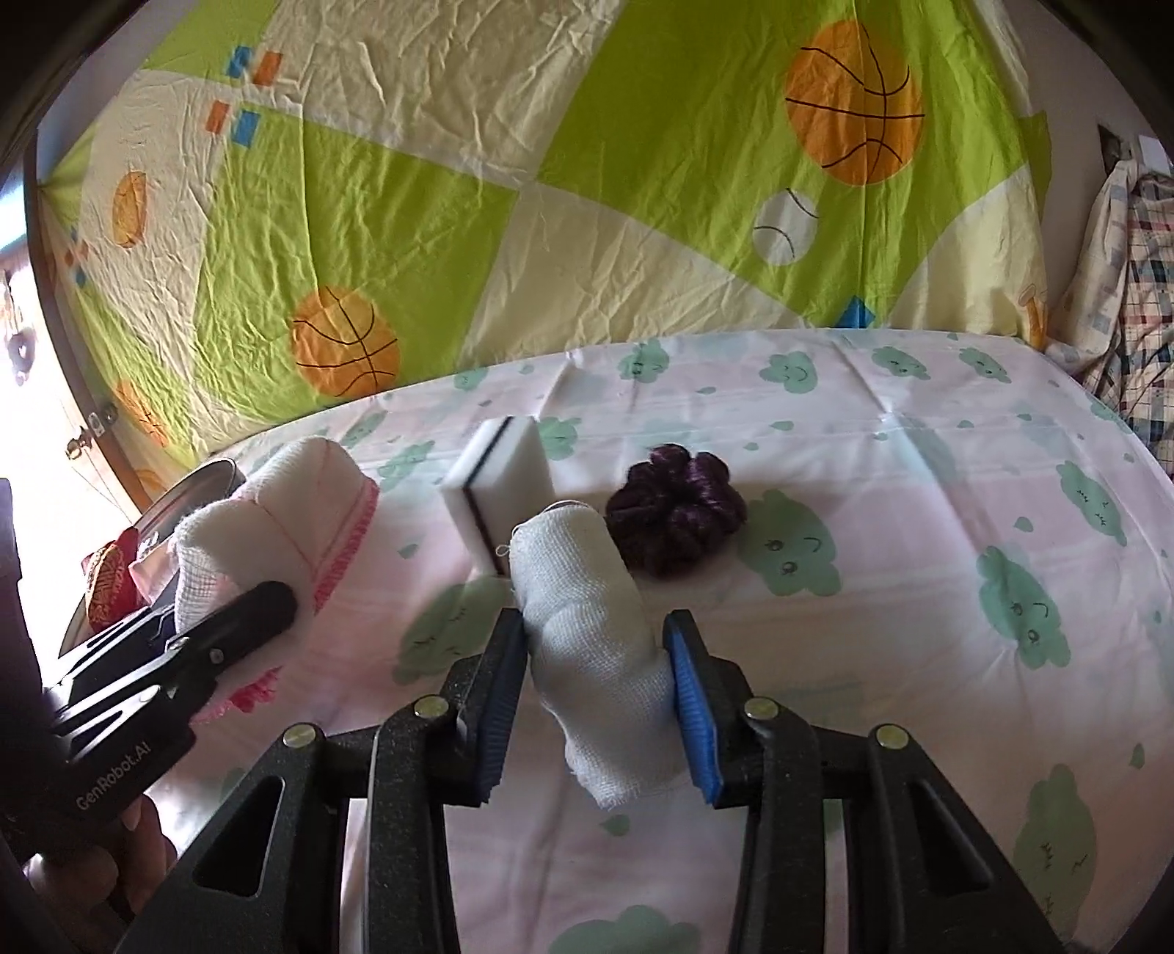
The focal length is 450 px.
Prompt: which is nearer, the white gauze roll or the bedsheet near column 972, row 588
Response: the white gauze roll

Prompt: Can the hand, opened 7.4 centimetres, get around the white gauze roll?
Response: yep

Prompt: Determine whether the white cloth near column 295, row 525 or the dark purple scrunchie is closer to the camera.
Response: the white cloth

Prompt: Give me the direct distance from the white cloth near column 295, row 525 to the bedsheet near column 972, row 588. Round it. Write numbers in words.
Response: twenty-six centimetres

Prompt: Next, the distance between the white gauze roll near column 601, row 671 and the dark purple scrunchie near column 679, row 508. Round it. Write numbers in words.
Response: ten centimetres

